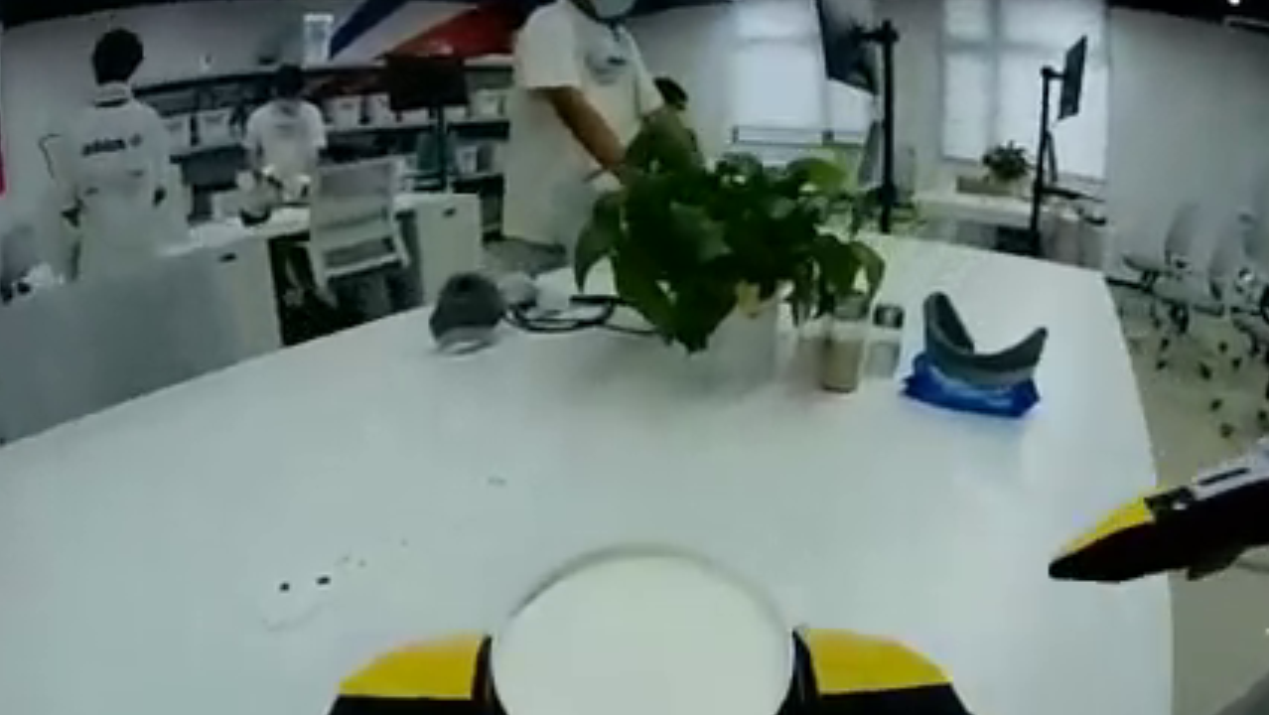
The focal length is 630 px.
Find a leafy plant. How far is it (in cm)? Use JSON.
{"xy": [701, 239], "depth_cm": 68.9}
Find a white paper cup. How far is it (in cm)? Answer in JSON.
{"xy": [641, 671], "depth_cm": 8.8}
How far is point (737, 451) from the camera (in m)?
0.639
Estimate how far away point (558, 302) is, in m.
1.144
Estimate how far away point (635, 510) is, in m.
0.542
